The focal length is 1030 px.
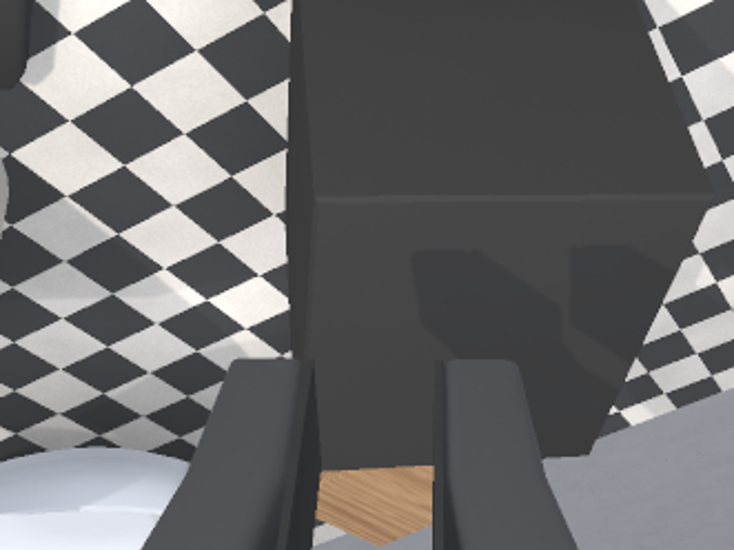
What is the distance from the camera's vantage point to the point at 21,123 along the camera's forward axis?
0.256m

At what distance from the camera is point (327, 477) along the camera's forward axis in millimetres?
312

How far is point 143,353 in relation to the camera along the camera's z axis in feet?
1.103

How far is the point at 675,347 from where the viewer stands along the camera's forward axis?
0.363 meters

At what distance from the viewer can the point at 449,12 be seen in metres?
0.201

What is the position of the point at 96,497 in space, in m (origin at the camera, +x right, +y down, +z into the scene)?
(-0.082, 0.068, 0.326)

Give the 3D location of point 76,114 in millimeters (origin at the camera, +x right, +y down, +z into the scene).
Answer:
(-70, -39, 255)

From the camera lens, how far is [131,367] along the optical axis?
0.341m

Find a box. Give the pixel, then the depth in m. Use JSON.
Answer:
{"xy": [475, 178], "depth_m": 0.173}

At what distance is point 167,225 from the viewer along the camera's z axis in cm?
28.9

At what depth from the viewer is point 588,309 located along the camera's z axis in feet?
0.650
